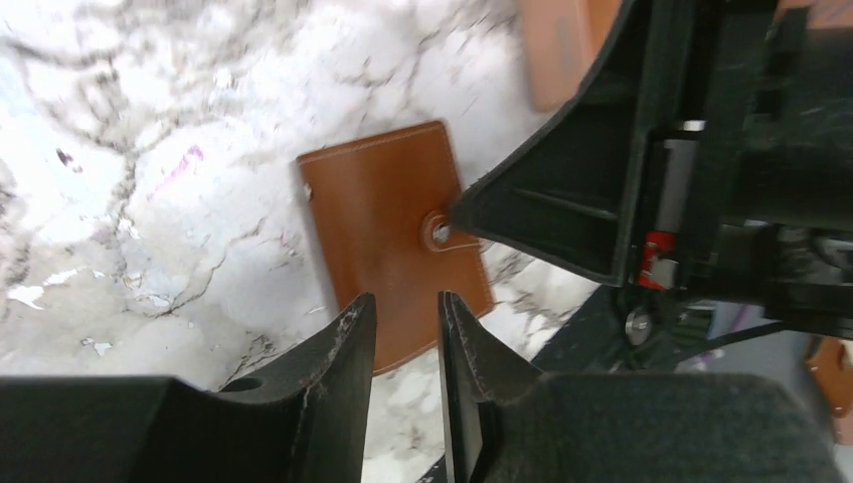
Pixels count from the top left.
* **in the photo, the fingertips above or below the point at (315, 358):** above
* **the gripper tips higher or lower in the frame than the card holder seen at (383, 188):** lower
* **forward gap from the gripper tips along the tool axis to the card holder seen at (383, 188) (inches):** 3
